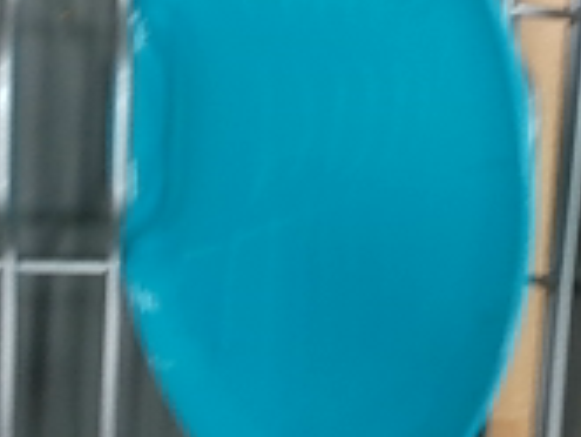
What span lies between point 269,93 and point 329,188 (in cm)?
3.4

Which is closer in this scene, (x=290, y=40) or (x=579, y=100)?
(x=290, y=40)

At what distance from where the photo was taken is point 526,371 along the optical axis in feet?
1.335

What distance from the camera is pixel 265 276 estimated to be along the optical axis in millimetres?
300

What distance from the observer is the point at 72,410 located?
367 millimetres

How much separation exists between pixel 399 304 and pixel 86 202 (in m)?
0.138

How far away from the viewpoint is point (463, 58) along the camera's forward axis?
0.229m

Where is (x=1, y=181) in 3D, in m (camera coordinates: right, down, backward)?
(-0.078, -0.010, -0.299)

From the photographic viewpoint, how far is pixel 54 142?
0.351m

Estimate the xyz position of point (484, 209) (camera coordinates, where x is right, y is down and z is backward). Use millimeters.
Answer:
(41, -2, -227)

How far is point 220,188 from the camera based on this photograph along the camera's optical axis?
31.3 cm

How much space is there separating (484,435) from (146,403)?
0.121 metres

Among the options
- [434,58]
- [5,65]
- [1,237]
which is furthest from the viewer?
[1,237]

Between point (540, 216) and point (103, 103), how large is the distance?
0.156 meters

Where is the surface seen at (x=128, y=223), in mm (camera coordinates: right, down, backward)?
(-49, 1, -336)

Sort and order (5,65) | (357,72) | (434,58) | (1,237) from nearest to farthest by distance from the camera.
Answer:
(434,58) < (357,72) < (5,65) < (1,237)

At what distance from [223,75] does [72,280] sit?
95 mm

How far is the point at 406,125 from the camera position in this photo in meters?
0.247

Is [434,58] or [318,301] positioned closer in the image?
[434,58]

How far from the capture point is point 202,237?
0.322 m

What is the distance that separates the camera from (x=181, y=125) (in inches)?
12.86

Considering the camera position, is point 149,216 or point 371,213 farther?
point 149,216

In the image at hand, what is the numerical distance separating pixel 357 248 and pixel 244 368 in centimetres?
6.2
